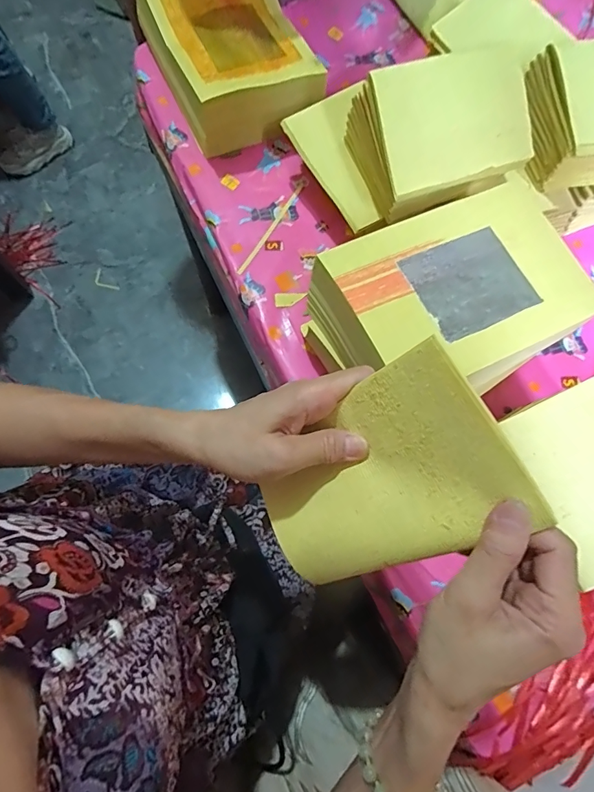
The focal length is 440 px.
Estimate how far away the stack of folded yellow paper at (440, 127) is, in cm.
46.6
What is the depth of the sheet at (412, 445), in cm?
27.4
